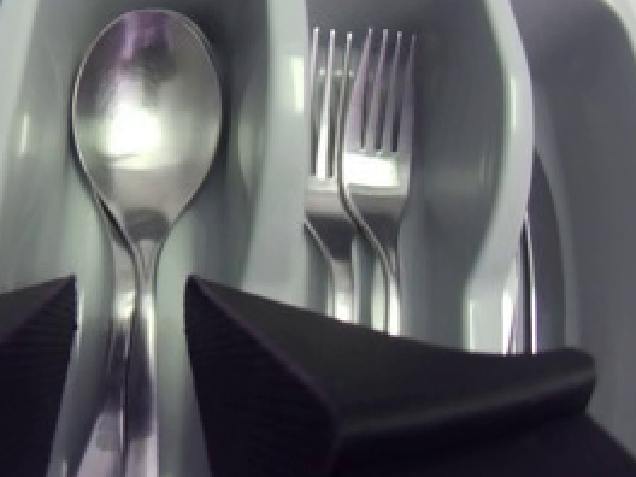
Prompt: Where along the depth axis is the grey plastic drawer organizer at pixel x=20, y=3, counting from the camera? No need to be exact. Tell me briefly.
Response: The grey plastic drawer organizer at pixel x=20, y=3 sits about 103 mm away.

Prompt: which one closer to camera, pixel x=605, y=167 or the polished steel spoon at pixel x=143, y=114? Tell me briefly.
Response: The polished steel spoon at pixel x=143, y=114 is the nearer one.

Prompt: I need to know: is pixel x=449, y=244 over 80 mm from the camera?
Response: yes

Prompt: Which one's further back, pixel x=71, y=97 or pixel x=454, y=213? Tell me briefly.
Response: Pixel x=454, y=213 is more distant.

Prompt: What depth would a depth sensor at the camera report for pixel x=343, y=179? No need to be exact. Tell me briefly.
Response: About 164 mm from the camera.

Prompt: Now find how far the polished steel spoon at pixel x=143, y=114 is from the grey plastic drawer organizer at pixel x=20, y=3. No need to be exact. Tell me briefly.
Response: 45 mm

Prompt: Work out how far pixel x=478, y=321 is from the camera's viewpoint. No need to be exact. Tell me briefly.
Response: Approximately 152 mm.

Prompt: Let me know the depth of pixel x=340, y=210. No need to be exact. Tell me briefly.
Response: It's 166 mm away.

